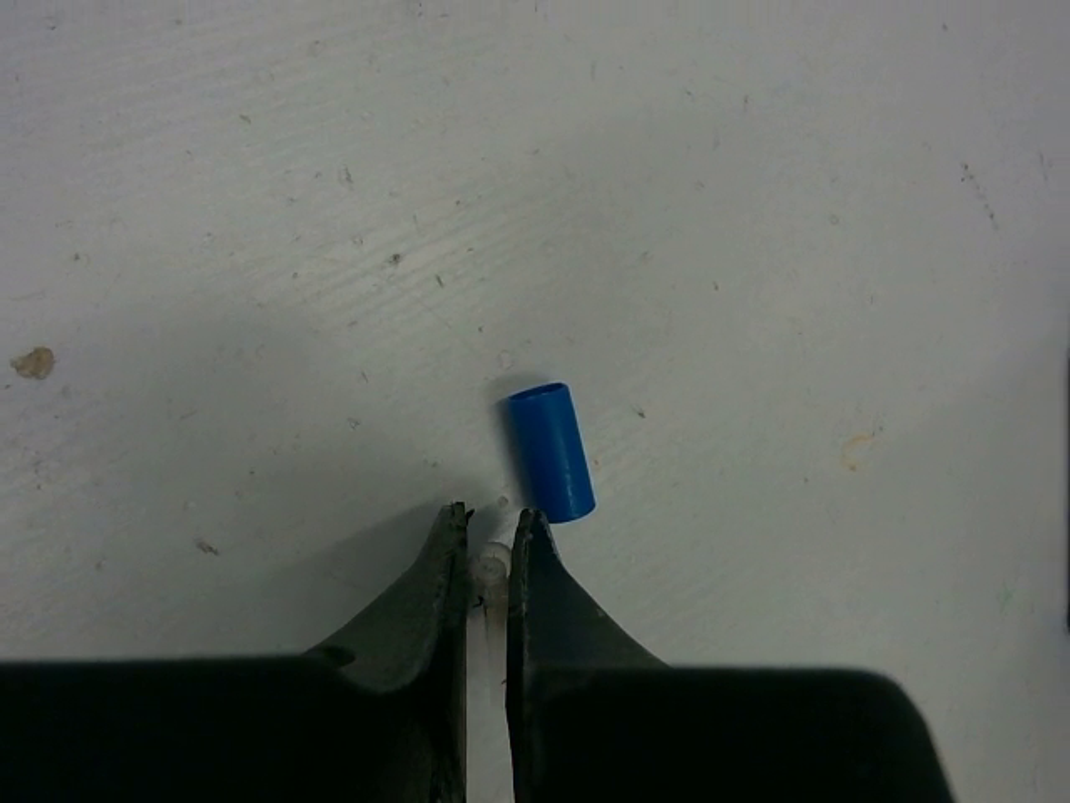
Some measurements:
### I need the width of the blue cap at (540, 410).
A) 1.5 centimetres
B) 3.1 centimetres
A) 1.5 centimetres

